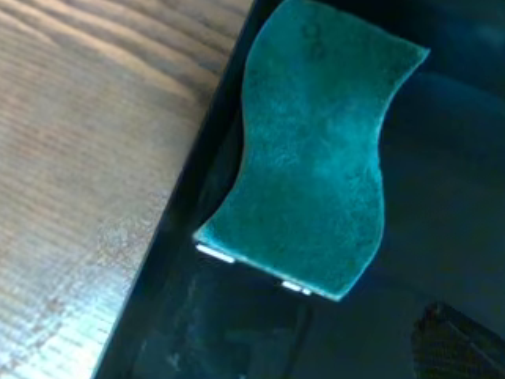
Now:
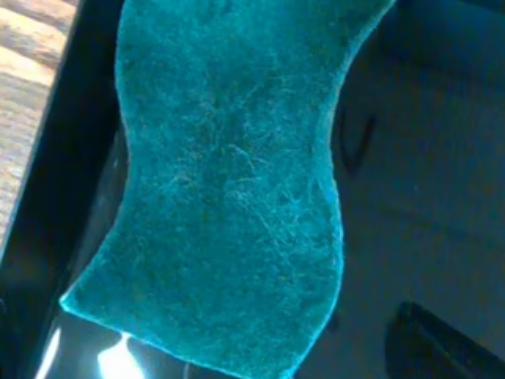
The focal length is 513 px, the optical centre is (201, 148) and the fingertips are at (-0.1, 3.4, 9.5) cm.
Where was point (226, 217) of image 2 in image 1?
[313, 184]
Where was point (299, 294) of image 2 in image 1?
[356, 238]
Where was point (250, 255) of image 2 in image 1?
[327, 209]
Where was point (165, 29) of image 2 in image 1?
[280, 63]
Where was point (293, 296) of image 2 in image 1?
[352, 238]
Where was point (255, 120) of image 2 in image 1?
[334, 124]
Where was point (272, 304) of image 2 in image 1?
[339, 242]
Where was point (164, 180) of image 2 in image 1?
[272, 158]
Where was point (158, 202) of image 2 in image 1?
[267, 172]
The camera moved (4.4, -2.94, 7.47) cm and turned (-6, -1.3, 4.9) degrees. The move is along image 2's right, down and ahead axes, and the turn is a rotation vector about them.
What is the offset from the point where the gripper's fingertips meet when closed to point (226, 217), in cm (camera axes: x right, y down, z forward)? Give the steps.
Match in image 1: (313, 184)
Lens distortion: small
Without the rotation = (313, 184) rotated by (6, 1.3, -4.9) degrees = (326, 120)
Disparity in x = 326 - 226 = 100 px
Pixels from centre = 326 - 201 = 125 px
Depth = (focal length * move right - pixels from centre * move ahead) / disparity = (513 * 4.4 - 125 * 7.47) / 100 = (2257.2 - 933.75) / 100 = 1323.45 / 100 = 13.2 cm
Right of the camera = (x - centre x) * depth / focal length = (226 - 201) * 13.2 / 513 = 0.6 cm
Down from the camera = (y - centre y) * depth / focal length = (217 - 148) * 13.2 / 513 = 1.8 cm
Offset = (right, down, depth) - fingertips = (0.6, 1.8, 13.2) - (-0.1, 3.4, 9.5) = (0.7, -1.6, 3.7) cm
Would closing now pinch that exact spot? no
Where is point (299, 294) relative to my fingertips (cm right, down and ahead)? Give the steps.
Match in image 1: (356, 238)
Lens distortion: small
Without the rotation = (356, 238) rotated by (6, 1.3, -4.9) degrees = (372, 170)
Disparity in y = 170 - 294 = -124 px
Pixels from centre = 170 - 148 = 22 px
Depth = (focal length * move down - pixels from centre * move ahead) / disparity = (513 * (-2.94) - 22 * 7.47) / (-124) = (-1508.22 - 164.34) / (-124) = -1672.56 / (-124) = 13.5 cm
Right of the camera = (x - centre x) * depth / focal length = (299 - 201) * 13.5 / 513 = 2.6 cm
Down from the camera = (y - centre y) * depth / focal length = (294 - 148) * 13.5 / 513 = 3.8 cm
Offset = (right, down, depth) - fingertips = (2.6, 3.8, 13.5) - (-0.1, 3.4, 9.5) = (2.7, 0.4, 4.0) cm
Would closing now pinch that exact spot? no
